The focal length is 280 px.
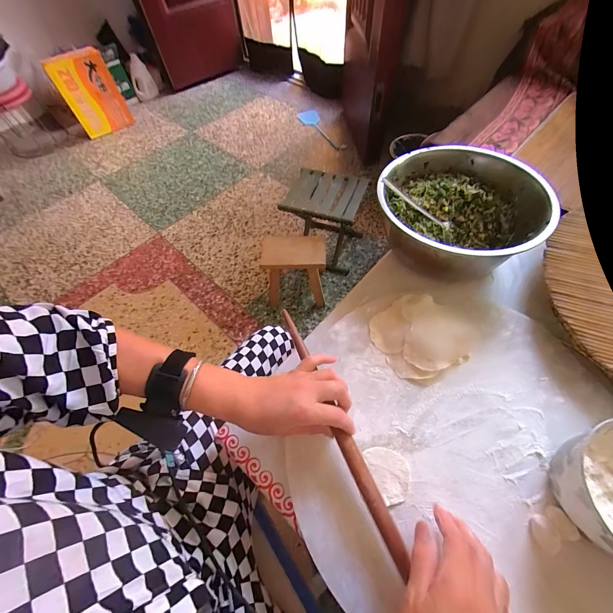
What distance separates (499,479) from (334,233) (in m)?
1.22

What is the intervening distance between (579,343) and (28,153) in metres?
2.86

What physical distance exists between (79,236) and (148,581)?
1757mm

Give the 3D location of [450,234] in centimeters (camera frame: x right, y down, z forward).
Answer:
(26.4, -13.1, 51.7)

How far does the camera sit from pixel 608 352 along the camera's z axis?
14.39 inches

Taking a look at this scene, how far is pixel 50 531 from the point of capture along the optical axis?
0.600 feet

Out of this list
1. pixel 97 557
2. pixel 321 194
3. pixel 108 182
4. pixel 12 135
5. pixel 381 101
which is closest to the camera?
pixel 97 557

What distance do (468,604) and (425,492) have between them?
0.388 feet

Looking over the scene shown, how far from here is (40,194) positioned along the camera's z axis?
168.7 centimetres

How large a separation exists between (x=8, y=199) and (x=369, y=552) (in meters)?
2.44

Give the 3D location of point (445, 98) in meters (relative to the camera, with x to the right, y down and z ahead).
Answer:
(0.710, -1.063, 1.444)

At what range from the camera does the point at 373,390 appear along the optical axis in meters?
0.40

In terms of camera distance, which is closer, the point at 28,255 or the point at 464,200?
the point at 464,200

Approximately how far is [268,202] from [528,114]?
44.02 inches

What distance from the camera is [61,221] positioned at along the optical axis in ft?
5.09

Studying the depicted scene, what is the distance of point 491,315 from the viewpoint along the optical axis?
447 millimetres

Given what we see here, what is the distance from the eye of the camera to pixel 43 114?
1.85 metres

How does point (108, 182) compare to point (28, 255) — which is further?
point (108, 182)

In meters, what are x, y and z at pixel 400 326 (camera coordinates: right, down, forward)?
(0.141, 0.031, 0.427)

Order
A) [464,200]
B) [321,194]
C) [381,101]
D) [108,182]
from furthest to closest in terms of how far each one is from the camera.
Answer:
[108,182] → [381,101] → [321,194] → [464,200]

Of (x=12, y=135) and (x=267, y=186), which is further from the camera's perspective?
(x=12, y=135)

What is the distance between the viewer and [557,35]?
1.06 m

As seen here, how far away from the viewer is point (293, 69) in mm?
2241
